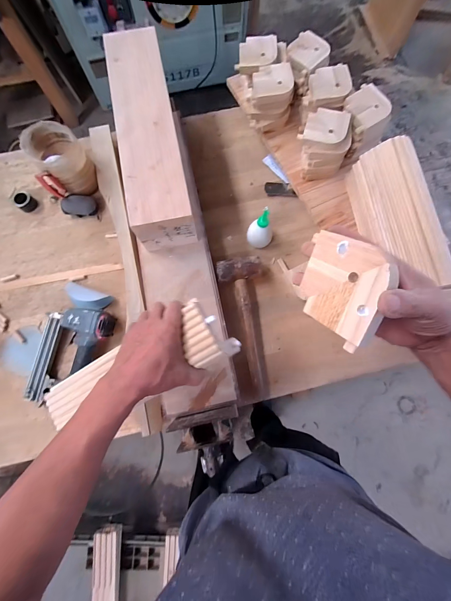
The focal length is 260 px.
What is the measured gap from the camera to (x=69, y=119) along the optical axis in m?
1.559

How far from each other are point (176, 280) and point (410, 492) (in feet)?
5.265

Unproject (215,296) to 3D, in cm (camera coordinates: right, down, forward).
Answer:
(-2.2, -0.9, 58.7)

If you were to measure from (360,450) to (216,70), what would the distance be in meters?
2.132

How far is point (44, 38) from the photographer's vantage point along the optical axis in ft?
4.464

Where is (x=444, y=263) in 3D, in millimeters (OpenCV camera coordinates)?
(425, -72, 507)

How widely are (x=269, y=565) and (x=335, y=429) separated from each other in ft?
4.198

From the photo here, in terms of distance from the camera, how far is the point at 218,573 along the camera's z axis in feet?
0.753

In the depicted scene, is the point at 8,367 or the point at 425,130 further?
the point at 425,130

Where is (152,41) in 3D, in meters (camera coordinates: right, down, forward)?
(-0.164, -0.582, 0.585)

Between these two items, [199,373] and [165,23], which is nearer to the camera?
[199,373]

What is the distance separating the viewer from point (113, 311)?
641 mm

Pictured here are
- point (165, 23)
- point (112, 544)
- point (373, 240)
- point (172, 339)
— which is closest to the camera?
point (172, 339)

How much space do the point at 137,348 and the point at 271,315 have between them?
0.384 metres

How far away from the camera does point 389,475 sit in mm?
1314

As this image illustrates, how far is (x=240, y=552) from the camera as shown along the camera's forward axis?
0.843 feet

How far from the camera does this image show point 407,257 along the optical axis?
1.736 feet

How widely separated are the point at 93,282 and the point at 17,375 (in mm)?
266

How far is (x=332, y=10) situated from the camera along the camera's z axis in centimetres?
166.8

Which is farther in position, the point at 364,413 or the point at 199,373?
the point at 364,413

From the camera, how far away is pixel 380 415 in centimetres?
133.1

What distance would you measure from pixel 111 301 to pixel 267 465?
19.58 inches

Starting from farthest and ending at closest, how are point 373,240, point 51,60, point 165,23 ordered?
1. point 51,60
2. point 165,23
3. point 373,240
